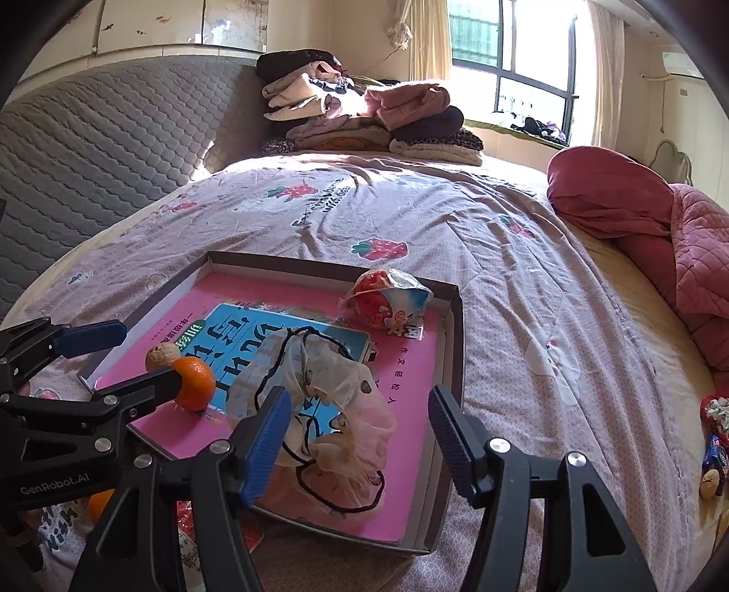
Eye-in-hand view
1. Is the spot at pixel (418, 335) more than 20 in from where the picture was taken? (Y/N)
N.
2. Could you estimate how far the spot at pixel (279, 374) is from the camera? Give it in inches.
5.5
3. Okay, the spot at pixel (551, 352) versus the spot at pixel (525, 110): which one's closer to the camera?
spot at pixel (551, 352)
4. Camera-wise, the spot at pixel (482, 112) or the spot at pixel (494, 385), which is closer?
spot at pixel (494, 385)
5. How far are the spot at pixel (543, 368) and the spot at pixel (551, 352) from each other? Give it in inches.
1.5
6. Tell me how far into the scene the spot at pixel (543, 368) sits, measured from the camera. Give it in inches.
7.8
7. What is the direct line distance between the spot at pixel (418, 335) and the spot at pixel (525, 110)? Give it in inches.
135.4
